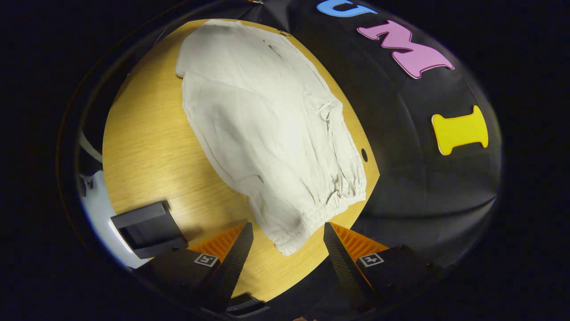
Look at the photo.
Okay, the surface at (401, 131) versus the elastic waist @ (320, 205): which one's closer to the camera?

elastic waist @ (320, 205)

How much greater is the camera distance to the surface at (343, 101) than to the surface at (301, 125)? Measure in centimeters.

23.1

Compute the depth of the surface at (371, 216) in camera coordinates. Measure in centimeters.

49.6

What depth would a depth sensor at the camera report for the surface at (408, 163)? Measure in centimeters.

38.9

